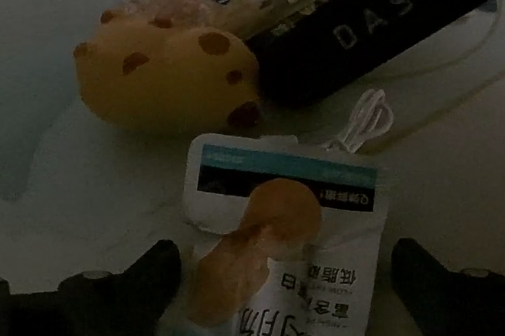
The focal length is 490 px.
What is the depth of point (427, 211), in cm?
17.9
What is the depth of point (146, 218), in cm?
17.5
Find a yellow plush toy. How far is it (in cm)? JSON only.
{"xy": [152, 76], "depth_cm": 16.8}
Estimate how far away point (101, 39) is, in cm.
17.4
